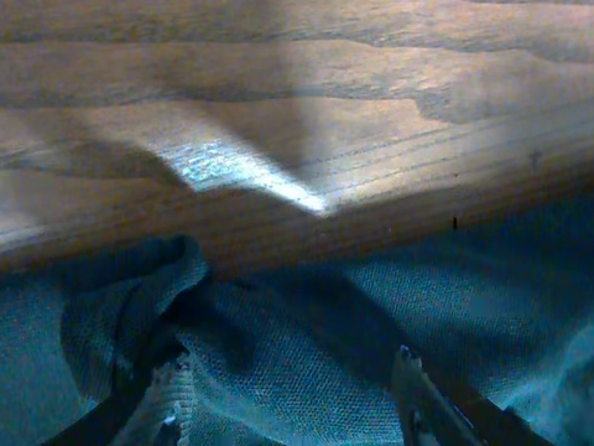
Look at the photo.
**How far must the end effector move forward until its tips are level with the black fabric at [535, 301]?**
42 mm

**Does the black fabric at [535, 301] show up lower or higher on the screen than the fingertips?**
higher

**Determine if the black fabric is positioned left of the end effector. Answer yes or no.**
no

